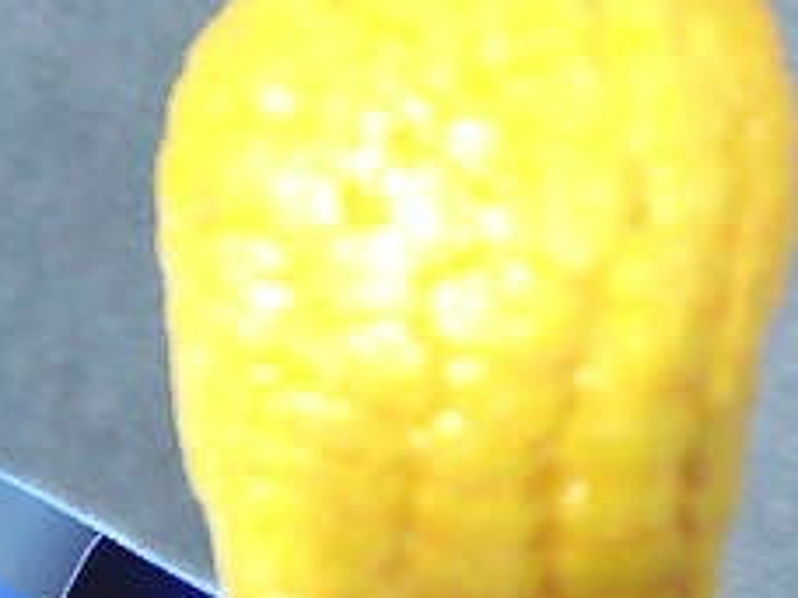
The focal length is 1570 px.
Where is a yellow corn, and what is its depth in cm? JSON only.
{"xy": [481, 431], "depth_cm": 9.5}
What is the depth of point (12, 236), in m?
0.374
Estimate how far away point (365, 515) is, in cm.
9.8
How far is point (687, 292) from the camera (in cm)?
9.6
